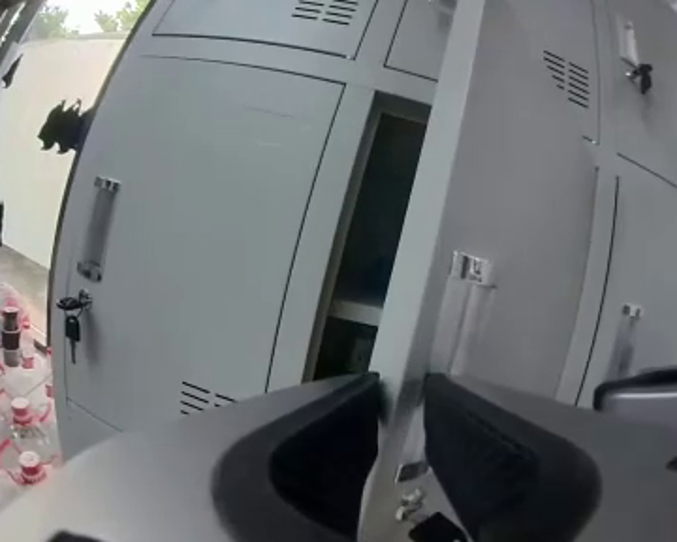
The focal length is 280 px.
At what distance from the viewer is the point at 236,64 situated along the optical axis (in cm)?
25.0

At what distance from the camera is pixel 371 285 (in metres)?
0.255

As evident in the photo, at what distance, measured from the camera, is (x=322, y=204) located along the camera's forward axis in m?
0.250

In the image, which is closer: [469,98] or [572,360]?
[469,98]

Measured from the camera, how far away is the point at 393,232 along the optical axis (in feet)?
0.822

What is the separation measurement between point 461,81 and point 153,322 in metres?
0.321

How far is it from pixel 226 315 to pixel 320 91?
22.8 cm

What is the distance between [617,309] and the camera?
0.224m

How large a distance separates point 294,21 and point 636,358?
1.829 feet

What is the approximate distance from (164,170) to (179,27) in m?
0.182

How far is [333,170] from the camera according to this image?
0.247 metres

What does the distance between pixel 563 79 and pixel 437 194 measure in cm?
30.9

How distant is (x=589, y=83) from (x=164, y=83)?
0.498 m

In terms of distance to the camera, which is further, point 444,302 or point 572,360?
point 572,360

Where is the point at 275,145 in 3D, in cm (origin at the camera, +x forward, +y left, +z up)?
(25.0, 6.1, 11.4)

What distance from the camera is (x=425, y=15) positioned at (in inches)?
9.07

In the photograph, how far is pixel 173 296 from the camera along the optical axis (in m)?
0.266

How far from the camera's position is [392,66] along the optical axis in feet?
0.779

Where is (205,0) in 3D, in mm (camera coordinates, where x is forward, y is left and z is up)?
(250, 178, 314)

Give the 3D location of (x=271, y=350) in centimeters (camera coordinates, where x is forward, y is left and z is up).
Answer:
(26.0, 6.1, -7.3)

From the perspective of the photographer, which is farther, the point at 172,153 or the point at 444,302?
the point at 172,153
